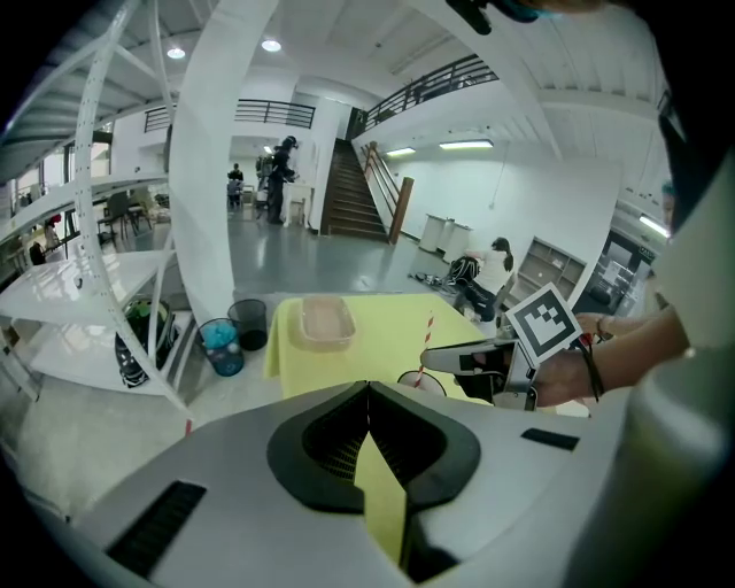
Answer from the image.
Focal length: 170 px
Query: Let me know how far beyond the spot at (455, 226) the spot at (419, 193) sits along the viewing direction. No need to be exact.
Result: Approx. 1.0 m.
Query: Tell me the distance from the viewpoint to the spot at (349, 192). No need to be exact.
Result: Approx. 3.6 m.
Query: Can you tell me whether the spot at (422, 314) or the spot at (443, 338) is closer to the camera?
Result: The spot at (443, 338).
